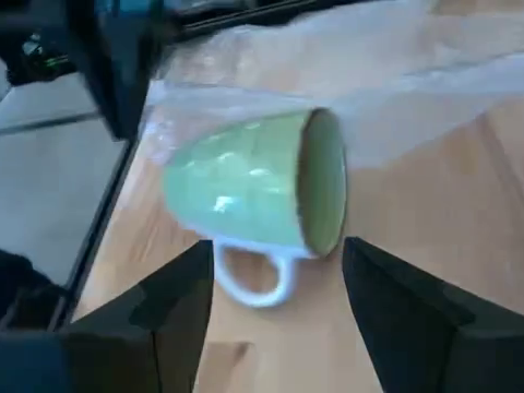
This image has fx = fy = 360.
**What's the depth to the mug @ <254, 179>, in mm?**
186 millimetres

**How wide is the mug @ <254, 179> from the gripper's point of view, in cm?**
10.7 centimetres

